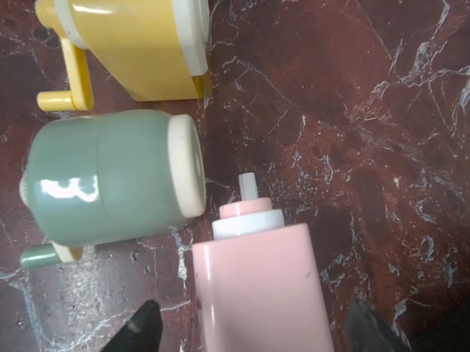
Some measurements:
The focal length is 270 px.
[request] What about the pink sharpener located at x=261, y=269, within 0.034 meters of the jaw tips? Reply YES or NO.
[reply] YES
